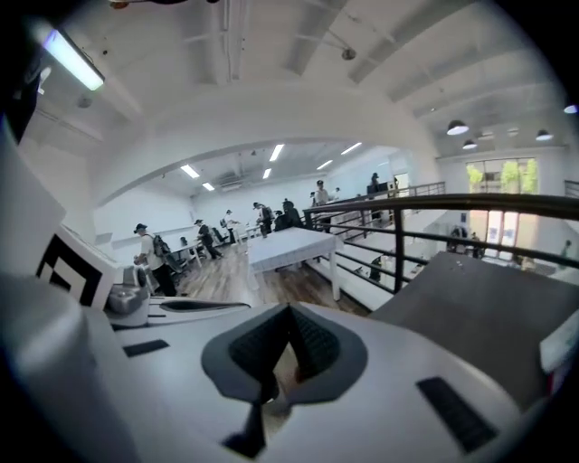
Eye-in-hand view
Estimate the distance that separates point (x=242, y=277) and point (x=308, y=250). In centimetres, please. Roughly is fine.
188
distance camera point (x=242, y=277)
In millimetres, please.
2515
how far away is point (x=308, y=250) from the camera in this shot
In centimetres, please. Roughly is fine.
115
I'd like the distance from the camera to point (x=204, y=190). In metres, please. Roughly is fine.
5.13
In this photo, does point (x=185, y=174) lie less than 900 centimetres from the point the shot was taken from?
Yes.
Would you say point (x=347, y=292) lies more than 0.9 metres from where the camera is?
Yes.
